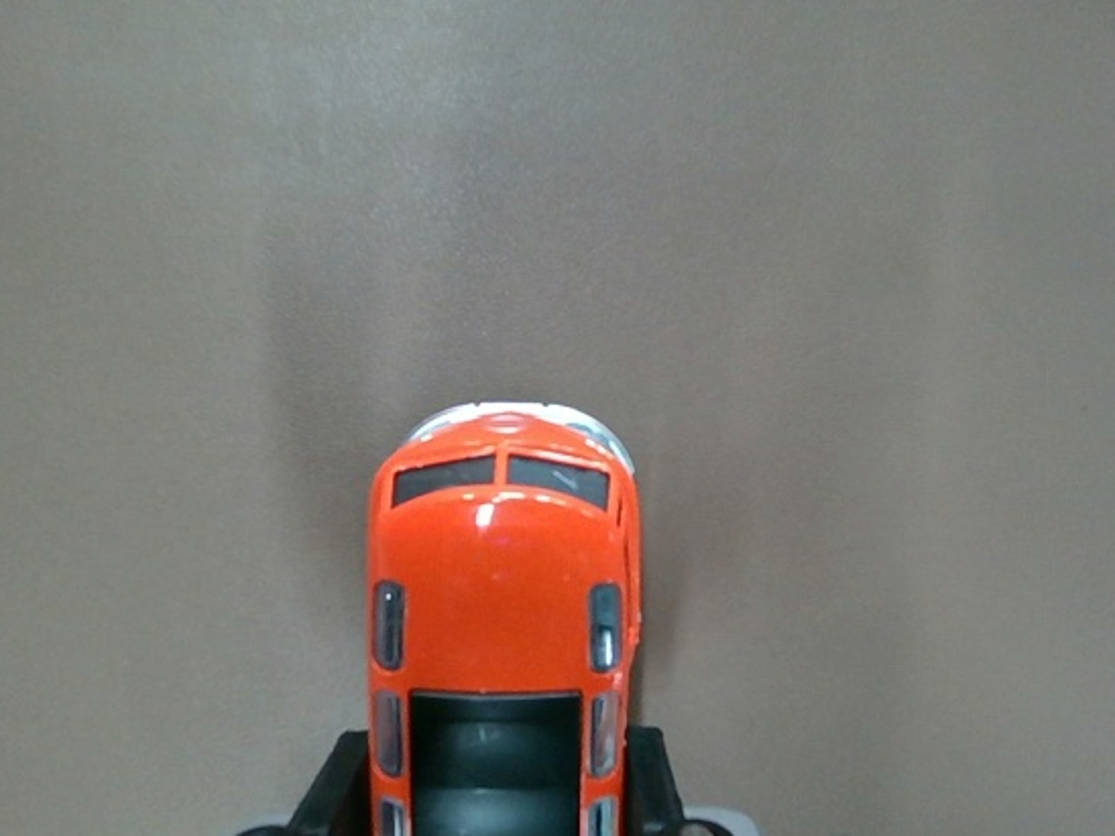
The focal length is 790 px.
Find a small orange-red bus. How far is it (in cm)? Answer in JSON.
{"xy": [501, 505], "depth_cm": 12.1}
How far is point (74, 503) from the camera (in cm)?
17.2
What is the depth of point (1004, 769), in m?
0.18
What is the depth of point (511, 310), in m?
0.17
